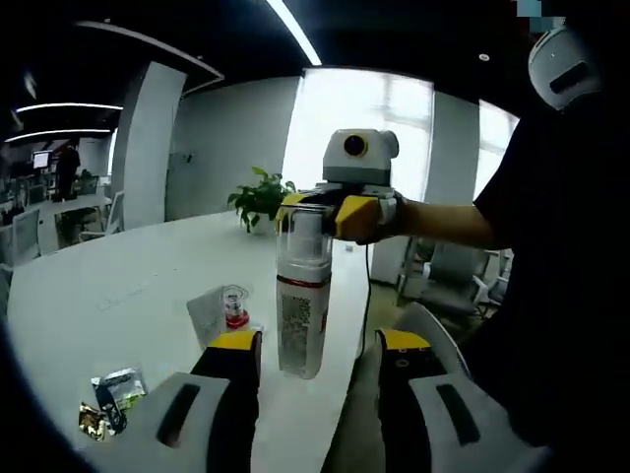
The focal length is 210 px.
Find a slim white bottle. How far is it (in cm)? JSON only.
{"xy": [305, 250], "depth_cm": 10.6}
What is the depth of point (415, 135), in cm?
209.7
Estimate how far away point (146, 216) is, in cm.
217.9
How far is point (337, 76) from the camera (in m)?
2.184
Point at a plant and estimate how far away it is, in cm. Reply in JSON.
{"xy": [261, 199], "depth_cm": 101.8}
